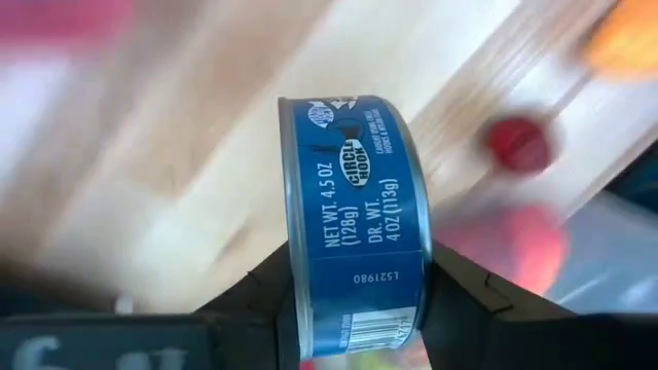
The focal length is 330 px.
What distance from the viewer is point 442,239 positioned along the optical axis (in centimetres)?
26.9

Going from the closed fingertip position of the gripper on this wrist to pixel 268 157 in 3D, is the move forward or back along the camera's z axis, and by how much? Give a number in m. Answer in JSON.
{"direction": "forward", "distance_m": 0.099}

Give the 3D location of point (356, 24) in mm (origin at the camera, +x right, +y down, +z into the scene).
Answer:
(14, -92, 185)

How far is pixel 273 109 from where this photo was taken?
0.194 meters

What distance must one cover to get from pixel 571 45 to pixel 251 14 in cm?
22.9

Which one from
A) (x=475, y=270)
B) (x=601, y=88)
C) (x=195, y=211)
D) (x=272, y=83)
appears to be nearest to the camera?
(x=475, y=270)

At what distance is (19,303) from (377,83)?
0.251 meters

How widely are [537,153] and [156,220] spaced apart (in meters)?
0.257

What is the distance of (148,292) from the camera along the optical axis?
229 mm

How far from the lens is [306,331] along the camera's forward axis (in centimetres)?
7.9

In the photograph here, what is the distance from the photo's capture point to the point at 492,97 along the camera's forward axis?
0.241 m

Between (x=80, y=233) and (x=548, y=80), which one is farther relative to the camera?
(x=548, y=80)

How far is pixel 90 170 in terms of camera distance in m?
0.178

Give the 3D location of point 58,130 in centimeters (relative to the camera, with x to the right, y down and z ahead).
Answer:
(-13.6, -2.9, 16.4)

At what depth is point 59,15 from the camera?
143 mm

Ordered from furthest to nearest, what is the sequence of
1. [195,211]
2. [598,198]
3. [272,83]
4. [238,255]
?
[598,198] > [238,255] > [195,211] > [272,83]

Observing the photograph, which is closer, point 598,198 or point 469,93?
point 469,93

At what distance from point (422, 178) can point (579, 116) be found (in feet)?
0.922

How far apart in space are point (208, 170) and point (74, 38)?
87 mm

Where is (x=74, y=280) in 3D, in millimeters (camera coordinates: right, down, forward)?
(-161, 57, 207)

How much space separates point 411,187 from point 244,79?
135 millimetres

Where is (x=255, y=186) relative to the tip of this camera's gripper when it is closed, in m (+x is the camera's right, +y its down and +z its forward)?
(-0.059, -0.020, 0.106)

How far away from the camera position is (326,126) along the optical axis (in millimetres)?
85

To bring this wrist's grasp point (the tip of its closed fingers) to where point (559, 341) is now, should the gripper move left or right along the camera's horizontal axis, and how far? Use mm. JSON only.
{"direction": "right", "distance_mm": 20}

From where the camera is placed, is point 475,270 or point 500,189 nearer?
point 475,270

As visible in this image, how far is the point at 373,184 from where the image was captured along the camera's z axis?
78 mm

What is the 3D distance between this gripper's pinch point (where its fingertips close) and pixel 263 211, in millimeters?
130
